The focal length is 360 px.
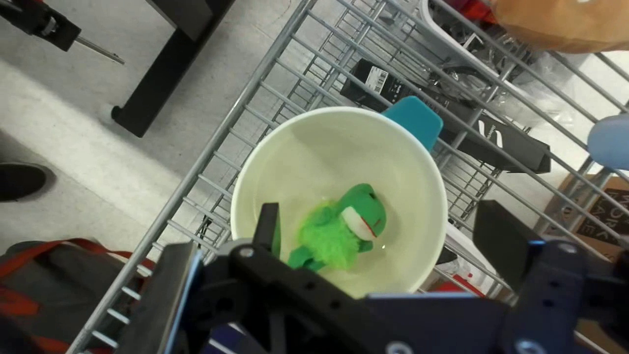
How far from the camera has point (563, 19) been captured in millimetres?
213

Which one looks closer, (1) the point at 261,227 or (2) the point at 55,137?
(1) the point at 261,227

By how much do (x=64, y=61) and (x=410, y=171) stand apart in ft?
3.228

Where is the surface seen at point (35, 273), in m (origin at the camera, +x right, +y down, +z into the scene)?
(-0.610, 0.206, 0.784)

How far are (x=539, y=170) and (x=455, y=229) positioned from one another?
230 millimetres

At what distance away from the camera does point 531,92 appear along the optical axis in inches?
28.22

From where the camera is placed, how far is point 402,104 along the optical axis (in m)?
0.201

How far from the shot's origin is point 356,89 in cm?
72.8

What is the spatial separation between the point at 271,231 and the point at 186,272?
1.41 inches

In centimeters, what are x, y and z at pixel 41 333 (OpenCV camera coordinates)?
(-59.8, 33.6, 78.5)

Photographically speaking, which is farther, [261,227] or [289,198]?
[289,198]

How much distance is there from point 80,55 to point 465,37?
2.900 feet

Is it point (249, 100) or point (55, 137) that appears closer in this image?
point (249, 100)

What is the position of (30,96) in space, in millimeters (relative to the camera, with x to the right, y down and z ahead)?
(-697, -201, 880)

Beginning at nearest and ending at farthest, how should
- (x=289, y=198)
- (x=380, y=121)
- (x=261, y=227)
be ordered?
(x=261, y=227) → (x=380, y=121) → (x=289, y=198)

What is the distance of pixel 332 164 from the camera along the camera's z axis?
0.239 meters

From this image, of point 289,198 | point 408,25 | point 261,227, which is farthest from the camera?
point 408,25

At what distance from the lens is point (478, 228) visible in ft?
0.525

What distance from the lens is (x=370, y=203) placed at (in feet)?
0.752

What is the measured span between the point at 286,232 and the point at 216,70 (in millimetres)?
773

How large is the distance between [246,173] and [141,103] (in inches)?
29.16

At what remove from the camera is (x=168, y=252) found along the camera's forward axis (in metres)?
0.106

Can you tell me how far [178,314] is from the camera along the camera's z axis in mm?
85
